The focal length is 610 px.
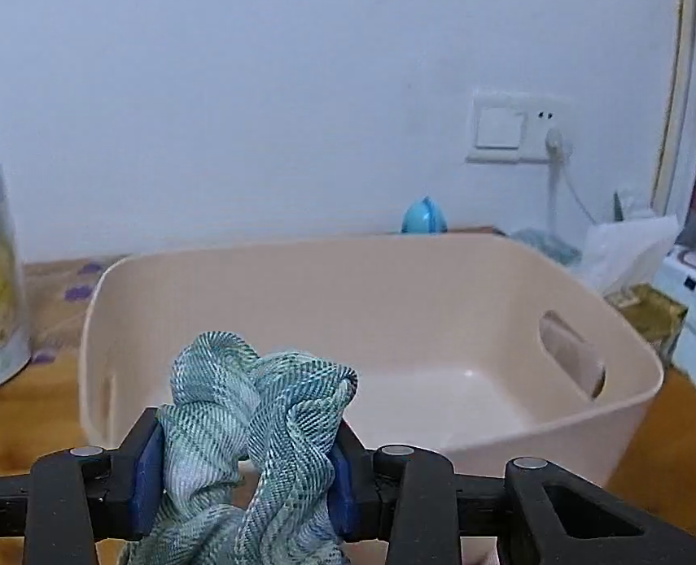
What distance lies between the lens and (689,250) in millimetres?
707

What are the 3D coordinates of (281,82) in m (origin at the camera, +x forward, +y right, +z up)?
(0.619, -0.067, 0.212)

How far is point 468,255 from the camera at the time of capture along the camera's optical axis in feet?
1.446

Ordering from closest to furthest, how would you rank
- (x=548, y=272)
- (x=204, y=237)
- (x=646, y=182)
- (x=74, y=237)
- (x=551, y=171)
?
(x=548, y=272) < (x=74, y=237) < (x=204, y=237) < (x=551, y=171) < (x=646, y=182)

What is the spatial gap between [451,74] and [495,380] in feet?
1.294

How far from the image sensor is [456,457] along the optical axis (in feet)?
0.773

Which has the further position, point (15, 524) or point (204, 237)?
point (204, 237)

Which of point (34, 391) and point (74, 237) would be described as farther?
point (74, 237)

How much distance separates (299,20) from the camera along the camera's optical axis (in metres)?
0.596

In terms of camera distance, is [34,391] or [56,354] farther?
[56,354]

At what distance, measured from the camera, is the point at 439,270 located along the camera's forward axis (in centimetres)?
44.0

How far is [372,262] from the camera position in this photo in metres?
0.423

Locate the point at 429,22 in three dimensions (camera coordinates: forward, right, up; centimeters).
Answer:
(65.0, 10.2, 29.5)

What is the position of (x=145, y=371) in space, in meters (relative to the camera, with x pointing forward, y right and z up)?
(0.395, -0.137, -0.061)

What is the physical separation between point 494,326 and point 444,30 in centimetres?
38.3

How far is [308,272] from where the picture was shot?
411 mm

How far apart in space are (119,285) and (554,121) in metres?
0.637

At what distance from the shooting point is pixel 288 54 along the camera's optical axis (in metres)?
0.608

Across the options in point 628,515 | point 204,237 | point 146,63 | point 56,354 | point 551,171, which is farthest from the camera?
point 551,171

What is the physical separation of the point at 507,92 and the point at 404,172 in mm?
175

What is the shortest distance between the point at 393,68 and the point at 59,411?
0.501 metres

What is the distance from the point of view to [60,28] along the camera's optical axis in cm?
50.6

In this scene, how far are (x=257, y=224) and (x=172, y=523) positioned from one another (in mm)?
582
